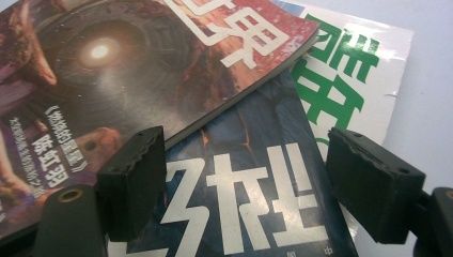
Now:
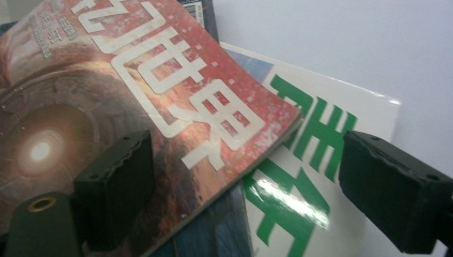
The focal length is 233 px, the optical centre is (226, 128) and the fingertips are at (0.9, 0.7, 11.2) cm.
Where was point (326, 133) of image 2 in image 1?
[355, 52]
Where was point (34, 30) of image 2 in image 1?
out of view
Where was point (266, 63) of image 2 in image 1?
[298, 6]
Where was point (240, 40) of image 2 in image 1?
out of view
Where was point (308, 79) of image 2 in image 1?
[335, 17]
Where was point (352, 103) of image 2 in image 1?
[374, 32]
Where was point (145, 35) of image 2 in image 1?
out of view
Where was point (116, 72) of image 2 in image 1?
out of view
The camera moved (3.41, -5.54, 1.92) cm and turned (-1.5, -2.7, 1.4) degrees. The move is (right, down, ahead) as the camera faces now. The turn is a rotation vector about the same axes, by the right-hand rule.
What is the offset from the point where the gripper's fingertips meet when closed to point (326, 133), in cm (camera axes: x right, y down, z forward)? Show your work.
In image 1: (355, 52)
Lens distortion: small
With the camera's turn undone = (355, 52) rotated by (1.5, 2.7, -1.4) degrees = (369, 40)
Disparity in y = 40 - 133 = -93 px
Pixels from centre = 40 - 128 = -88 px
Depth = (focal length * move down - pixels from centre * move ahead) / disparity = (233 * (-5.54) - (-88) * 1.92) / (-93) = (-1290.82 - (-168.96)) / (-93) = -1121.86 / (-93) = 12.1 cm
Right of the camera = (x - centre x) * depth / focal length = (326 - 226) * 12.1 / 233 = 5.2 cm
Down from the camera = (y - centre y) * depth / focal length = (133 - 128) * 12.1 / 233 = 0.3 cm
Offset = (right, down, depth) - fingertips = (5.2, 0.3, 12.1) - (0.9, 0.7, 11.2) = (4.3, -0.4, 0.9) cm
Between the fingers? maybe
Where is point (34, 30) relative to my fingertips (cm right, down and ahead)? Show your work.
In image 1: out of view, so can't triangulate
Depth: about 13.6 cm
Right of the camera = (x - centre x) * depth / focal length = (34 - 226) * 13.6 / 233 = -11.2 cm
Down from the camera = (y - centre y) * depth / focal length = (30 - 128) * 13.6 / 233 = -5.7 cm
Offset = (right, down, depth) - fingertips = (-11.2, -5.7, 13.6) - (0.9, 0.7, 11.2) = (-12.1, -6.4, 2.4) cm
Between the fingers? no
